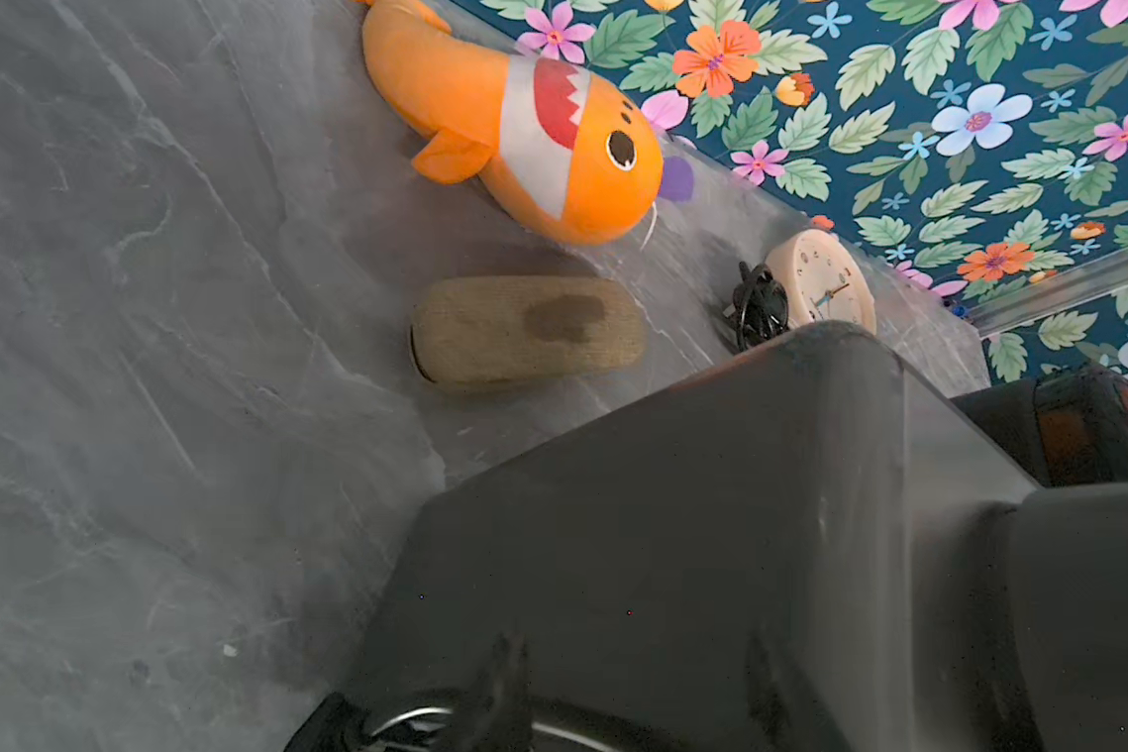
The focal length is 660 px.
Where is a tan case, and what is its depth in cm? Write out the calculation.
Pixel: (525, 330)
Endpoints: (529, 275), (529, 381)
Size in the image = 381 - 275 = 106 px
True size ≈ 6.0 cm
Depth = focal length · true size / size in the image = 660 · 6.0 / 106 = 37.4 cm
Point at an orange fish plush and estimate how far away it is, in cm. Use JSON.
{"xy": [525, 125], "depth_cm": 38.9}
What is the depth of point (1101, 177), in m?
0.715
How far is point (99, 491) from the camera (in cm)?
27.0
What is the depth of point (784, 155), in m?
0.677
